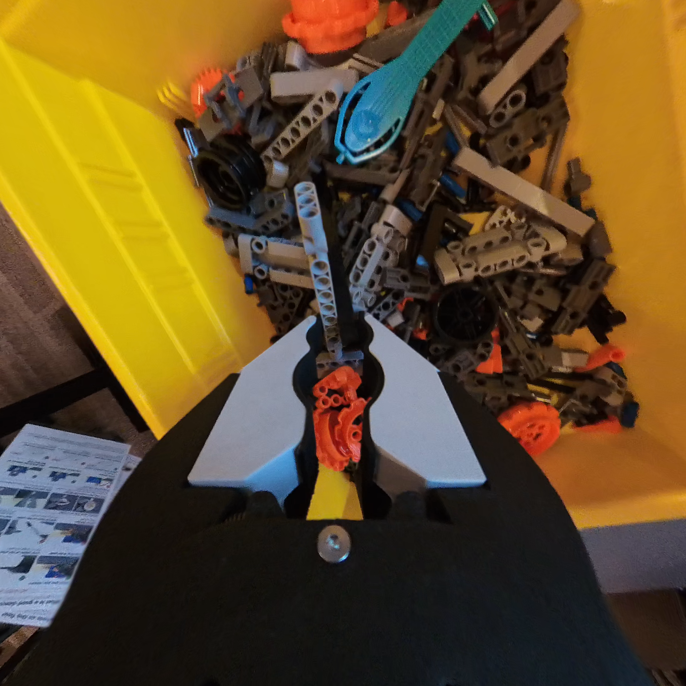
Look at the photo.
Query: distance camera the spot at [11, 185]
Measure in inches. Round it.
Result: I'd say 4in.
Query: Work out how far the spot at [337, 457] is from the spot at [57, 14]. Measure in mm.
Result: My estimate is 218mm.
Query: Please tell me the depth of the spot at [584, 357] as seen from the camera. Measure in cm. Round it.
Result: Close to 16cm.
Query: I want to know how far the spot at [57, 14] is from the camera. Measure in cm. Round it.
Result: Looks like 10cm.
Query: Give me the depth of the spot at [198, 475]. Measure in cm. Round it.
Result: Around 7cm.
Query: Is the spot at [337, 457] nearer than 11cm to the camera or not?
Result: no
